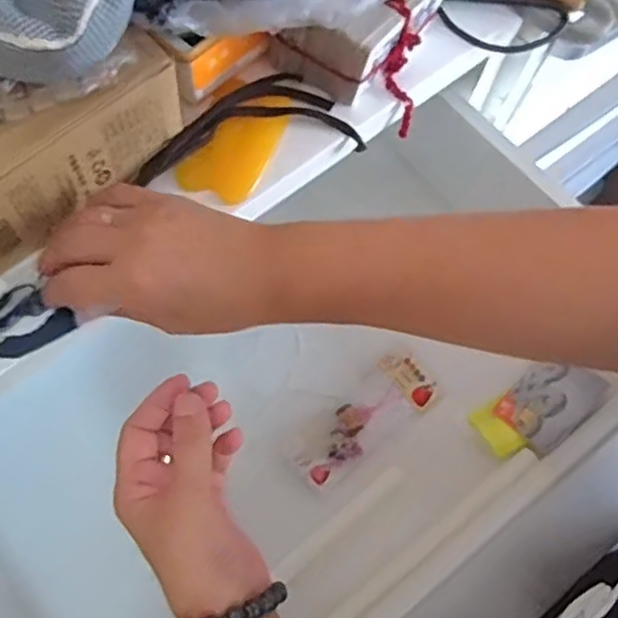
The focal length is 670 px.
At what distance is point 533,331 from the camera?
340 millimetres

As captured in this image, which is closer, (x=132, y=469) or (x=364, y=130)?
(x=132, y=469)

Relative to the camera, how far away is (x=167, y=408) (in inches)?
14.79

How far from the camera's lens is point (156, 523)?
0.337 m

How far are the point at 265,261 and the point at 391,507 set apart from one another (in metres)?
0.267

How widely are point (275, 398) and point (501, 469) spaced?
188mm

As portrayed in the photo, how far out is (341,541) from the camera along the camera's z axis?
0.506m

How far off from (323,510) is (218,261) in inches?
9.93

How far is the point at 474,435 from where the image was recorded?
21.82 inches

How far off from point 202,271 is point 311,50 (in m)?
0.183

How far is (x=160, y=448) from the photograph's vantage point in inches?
15.00

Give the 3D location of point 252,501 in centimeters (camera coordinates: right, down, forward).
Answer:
(-4.3, 14.6, 50.0)

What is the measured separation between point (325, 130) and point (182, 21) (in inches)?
4.82

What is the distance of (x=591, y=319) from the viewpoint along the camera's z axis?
1.067 ft

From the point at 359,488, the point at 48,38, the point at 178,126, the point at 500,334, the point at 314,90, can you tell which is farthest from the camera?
the point at 359,488

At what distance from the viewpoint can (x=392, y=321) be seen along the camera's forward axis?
363 millimetres

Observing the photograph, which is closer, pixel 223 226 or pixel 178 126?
pixel 223 226

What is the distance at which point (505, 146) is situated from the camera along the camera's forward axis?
0.542 meters

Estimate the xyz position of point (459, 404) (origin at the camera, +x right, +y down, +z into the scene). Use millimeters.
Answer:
(122, 79, 560)

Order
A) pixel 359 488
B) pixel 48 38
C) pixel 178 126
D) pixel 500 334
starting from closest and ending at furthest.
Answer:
1. pixel 48 38
2. pixel 500 334
3. pixel 178 126
4. pixel 359 488

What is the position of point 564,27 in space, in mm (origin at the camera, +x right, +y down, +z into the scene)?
(177, -196, 500)

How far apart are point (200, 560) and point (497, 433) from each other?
0.307 metres

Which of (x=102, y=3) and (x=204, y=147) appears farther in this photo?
(x=204, y=147)
